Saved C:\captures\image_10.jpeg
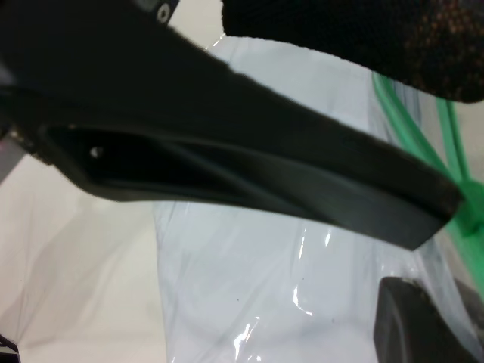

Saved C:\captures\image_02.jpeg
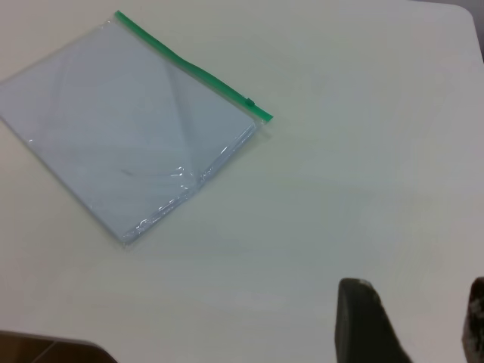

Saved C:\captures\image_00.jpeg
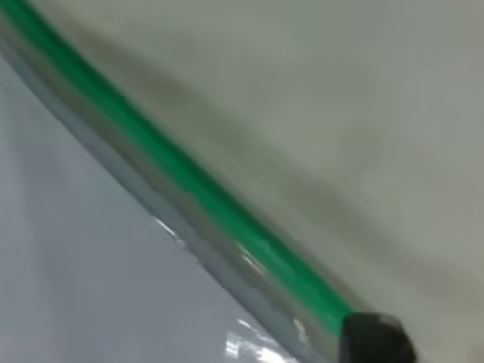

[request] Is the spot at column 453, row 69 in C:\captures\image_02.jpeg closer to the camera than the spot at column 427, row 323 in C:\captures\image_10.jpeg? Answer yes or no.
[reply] No.
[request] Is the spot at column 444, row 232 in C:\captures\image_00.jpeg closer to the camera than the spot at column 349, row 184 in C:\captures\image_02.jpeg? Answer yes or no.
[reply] Yes.
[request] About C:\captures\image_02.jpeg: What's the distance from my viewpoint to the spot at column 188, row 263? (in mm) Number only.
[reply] 498
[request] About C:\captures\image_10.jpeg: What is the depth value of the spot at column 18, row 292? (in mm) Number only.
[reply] 473
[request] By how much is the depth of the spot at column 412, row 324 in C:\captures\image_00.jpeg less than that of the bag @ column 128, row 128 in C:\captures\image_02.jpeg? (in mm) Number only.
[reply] 306
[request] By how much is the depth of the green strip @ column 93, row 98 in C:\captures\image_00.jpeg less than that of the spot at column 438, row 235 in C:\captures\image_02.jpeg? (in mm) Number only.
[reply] 200
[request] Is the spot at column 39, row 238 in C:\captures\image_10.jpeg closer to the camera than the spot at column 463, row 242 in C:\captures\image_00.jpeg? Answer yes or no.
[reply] No.
